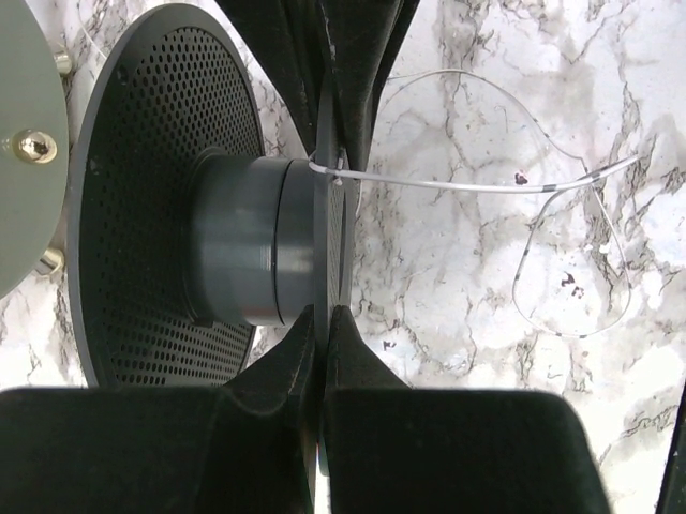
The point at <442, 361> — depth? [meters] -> 0.307
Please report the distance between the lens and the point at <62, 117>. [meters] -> 0.299
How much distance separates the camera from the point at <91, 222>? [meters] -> 0.115
